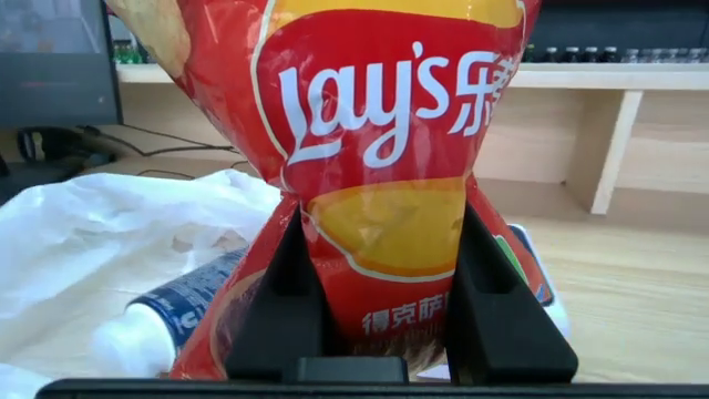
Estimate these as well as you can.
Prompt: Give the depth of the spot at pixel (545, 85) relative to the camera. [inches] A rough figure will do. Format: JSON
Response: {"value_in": 18}

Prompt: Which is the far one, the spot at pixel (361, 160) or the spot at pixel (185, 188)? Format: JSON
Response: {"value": "spot at pixel (185, 188)"}

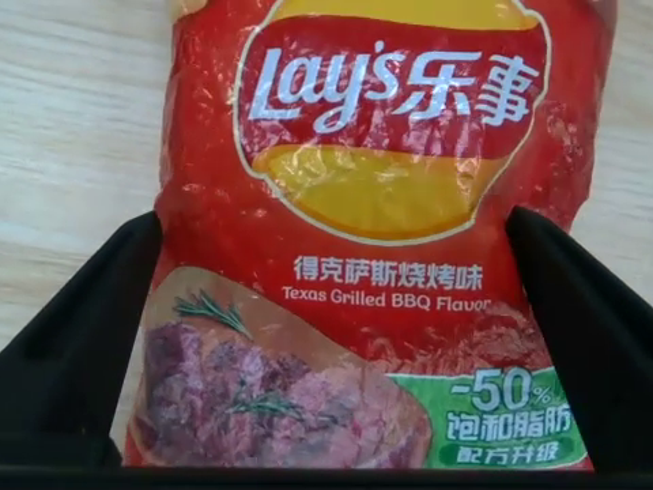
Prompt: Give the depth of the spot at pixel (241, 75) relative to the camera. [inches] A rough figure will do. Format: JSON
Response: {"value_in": 5}

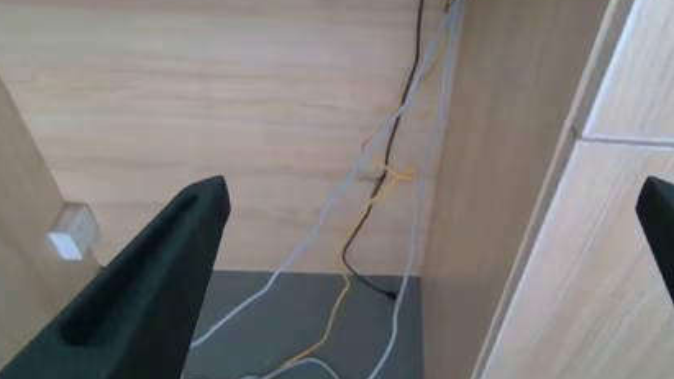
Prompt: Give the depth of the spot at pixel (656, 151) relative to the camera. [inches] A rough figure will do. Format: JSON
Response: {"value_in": 15}

